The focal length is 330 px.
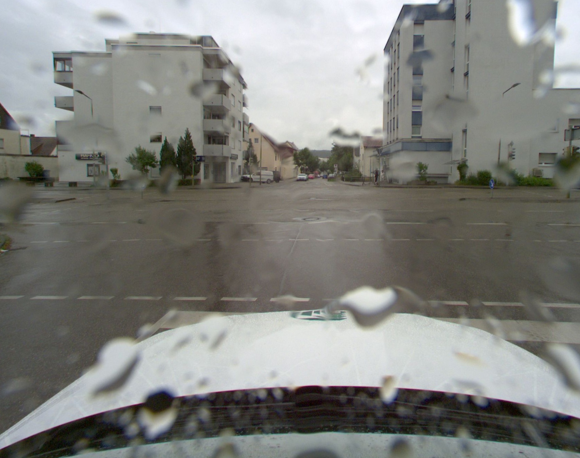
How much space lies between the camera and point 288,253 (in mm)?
7730

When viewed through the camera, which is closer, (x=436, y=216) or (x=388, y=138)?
(x=436, y=216)

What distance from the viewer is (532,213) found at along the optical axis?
13.8 metres

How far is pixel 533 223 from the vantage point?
11.8 meters

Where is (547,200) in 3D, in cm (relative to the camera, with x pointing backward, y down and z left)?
(-1771, -156, -1466)

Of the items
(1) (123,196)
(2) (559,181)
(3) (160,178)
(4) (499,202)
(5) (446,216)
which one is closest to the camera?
(5) (446,216)

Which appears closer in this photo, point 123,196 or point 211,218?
point 211,218

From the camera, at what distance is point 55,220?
14.8 m

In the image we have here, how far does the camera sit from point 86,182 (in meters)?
37.0

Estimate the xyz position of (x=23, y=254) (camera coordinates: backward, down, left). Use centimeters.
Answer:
(-884, 55, 653)

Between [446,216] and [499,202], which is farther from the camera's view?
[499,202]

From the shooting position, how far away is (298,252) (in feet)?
25.6

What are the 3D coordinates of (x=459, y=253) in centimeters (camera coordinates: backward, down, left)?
(-720, 52, -378)

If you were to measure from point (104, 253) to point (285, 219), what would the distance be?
6865mm

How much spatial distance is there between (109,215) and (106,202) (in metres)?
6.23

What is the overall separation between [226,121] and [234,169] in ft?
26.6

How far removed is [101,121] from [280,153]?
133ft

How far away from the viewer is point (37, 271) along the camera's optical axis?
674 centimetres

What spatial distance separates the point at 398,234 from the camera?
983cm

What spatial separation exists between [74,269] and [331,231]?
6692 millimetres

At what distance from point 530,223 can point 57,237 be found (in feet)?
53.5

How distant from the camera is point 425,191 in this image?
2481cm

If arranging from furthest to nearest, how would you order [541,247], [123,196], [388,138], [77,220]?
1. [388,138]
2. [123,196]
3. [77,220]
4. [541,247]
